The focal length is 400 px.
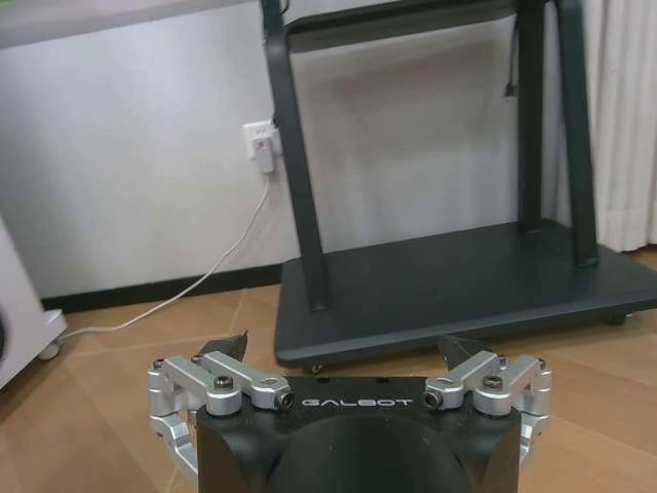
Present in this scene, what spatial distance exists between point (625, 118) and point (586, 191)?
23.7 centimetres

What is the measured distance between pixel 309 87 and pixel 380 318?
0.581 metres

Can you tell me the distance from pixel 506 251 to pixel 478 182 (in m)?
0.231

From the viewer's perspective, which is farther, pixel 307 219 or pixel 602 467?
pixel 307 219

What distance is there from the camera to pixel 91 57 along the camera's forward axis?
93.7 cm

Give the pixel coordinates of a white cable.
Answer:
(187,290)

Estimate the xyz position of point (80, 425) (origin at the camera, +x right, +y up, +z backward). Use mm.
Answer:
(-432, -313, -712)

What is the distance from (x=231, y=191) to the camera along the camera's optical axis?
1.052m

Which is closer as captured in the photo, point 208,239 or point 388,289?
point 388,289

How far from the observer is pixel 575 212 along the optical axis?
75.2 cm

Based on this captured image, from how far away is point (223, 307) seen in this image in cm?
106.0

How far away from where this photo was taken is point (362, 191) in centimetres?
104.9

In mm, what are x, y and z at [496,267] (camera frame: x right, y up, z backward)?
(358, -36, -830)

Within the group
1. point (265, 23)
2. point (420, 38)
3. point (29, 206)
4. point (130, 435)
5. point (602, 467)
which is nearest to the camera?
point (602, 467)

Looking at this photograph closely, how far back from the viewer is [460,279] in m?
0.809

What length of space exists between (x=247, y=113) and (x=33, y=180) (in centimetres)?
59.3

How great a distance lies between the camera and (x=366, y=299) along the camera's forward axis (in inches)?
31.22

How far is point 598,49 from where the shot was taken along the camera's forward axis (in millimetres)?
805
